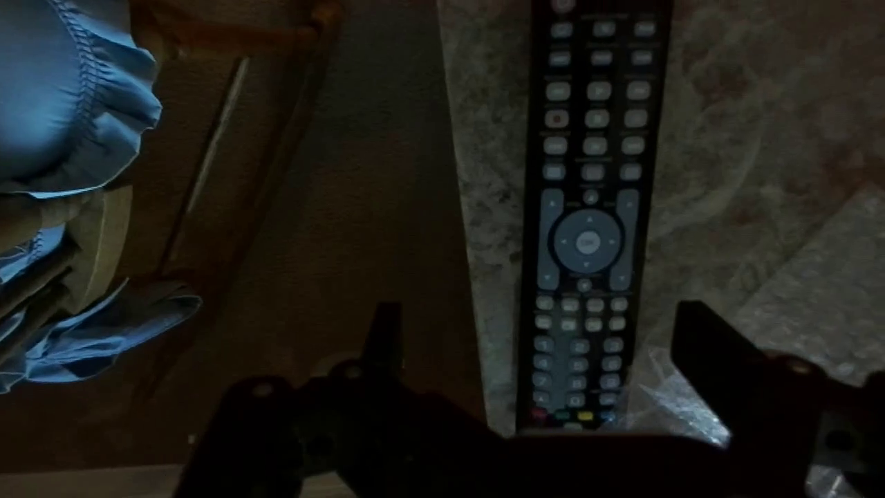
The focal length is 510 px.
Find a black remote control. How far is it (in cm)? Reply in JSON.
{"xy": [597, 37], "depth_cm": 17.7}
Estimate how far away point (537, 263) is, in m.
0.203
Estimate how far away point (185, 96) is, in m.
0.777
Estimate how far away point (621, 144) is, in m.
0.187
